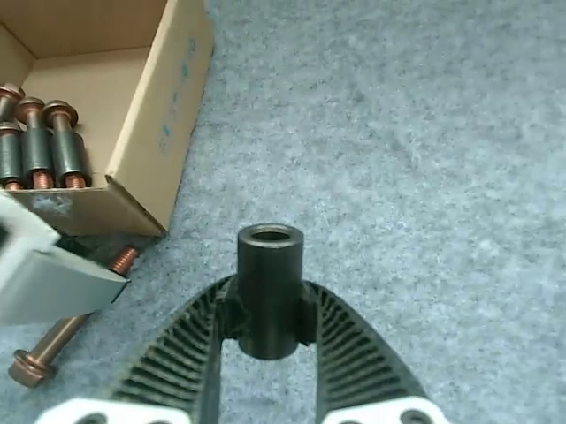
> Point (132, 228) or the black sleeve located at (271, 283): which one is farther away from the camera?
Point (132, 228)
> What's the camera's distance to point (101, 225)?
8.1 inches
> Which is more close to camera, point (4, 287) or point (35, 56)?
Point (4, 287)
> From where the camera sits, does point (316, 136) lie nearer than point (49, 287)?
No
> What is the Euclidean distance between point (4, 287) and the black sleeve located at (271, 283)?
3.0 inches
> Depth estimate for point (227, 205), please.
8.4 inches
